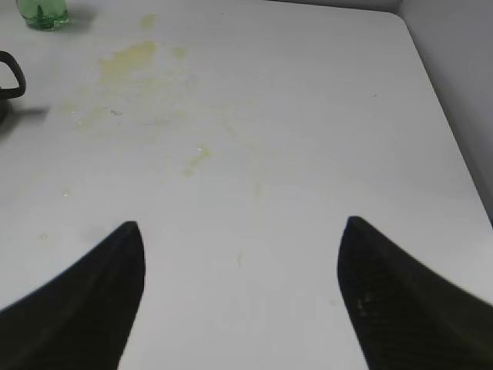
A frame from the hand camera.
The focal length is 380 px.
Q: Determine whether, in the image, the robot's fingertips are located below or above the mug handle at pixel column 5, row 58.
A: Below.
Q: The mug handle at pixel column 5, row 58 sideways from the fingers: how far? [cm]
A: 23.0 cm left.
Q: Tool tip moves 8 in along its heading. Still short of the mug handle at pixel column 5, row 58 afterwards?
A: Yes.
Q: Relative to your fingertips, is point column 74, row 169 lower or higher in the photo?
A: Higher.
